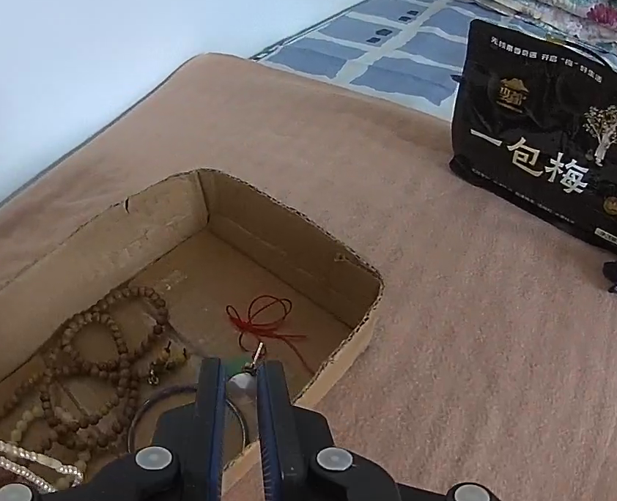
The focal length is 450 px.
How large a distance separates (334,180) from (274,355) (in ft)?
0.600

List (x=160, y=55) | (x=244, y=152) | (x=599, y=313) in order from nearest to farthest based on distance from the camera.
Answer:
(x=599, y=313) < (x=244, y=152) < (x=160, y=55)

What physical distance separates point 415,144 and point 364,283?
0.233m

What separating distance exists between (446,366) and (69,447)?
0.777 ft

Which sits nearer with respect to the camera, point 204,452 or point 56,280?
point 204,452

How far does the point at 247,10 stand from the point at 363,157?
13.40 inches

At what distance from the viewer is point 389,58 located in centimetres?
62.2

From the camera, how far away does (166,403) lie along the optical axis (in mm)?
248

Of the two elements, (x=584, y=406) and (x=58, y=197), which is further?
(x=58, y=197)

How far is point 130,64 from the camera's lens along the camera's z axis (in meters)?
0.462

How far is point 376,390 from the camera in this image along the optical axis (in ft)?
0.869

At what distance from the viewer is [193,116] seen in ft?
1.532

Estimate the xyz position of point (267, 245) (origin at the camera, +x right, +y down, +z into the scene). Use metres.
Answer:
(-0.028, -0.004, 0.308)

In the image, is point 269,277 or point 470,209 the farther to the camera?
point 470,209

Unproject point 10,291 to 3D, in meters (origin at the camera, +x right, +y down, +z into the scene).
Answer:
(-0.183, 0.026, 0.235)

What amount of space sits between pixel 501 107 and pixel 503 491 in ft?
0.935

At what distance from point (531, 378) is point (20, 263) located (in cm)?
40.1

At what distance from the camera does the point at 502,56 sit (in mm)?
318

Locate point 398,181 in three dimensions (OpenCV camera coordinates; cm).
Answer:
(8.3, -6.2, 39.9)

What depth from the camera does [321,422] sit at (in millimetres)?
96

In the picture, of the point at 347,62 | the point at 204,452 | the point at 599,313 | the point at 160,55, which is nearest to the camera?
the point at 204,452

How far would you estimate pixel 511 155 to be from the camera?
351 mm

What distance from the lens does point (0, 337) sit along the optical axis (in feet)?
0.772
